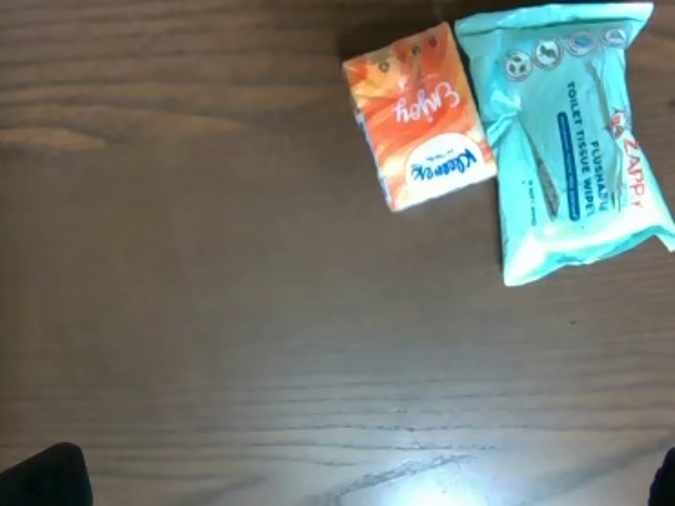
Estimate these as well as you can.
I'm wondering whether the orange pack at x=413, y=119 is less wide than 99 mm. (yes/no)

yes

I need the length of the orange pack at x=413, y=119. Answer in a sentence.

The longest measurement of the orange pack at x=413, y=119 is around 74 mm.

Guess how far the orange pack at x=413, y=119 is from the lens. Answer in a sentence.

The photo places the orange pack at x=413, y=119 at a depth of 271 mm.

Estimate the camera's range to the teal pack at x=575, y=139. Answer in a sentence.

The teal pack at x=575, y=139 appears at a camera distance of 257 mm.

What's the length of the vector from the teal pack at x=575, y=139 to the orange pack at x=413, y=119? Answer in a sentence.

The Euclidean distance from the teal pack at x=575, y=139 to the orange pack at x=413, y=119 measures 72 mm.

